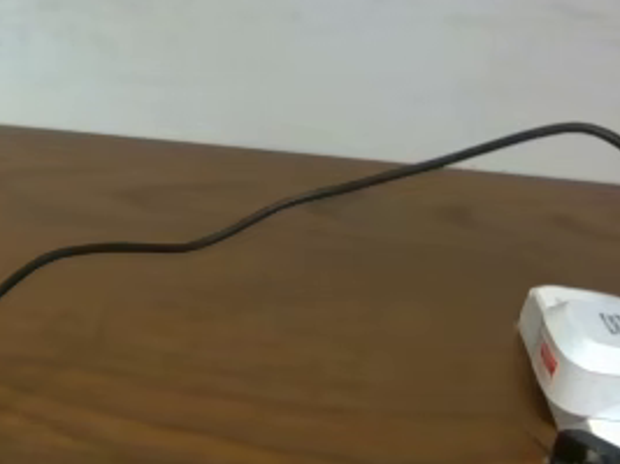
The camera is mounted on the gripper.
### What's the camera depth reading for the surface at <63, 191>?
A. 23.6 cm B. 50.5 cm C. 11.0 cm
B. 50.5 cm

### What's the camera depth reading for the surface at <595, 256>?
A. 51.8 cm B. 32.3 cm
A. 51.8 cm

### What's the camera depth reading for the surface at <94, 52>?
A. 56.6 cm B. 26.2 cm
A. 56.6 cm

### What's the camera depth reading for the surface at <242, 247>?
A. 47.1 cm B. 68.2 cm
A. 47.1 cm

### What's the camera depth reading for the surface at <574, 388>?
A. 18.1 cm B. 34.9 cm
B. 34.9 cm

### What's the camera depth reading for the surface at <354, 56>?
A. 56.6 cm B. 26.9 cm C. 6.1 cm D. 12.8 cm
A. 56.6 cm

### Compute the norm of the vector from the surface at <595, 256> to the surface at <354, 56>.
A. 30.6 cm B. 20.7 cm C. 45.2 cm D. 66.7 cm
B. 20.7 cm

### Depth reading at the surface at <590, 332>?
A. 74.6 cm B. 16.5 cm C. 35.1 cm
C. 35.1 cm

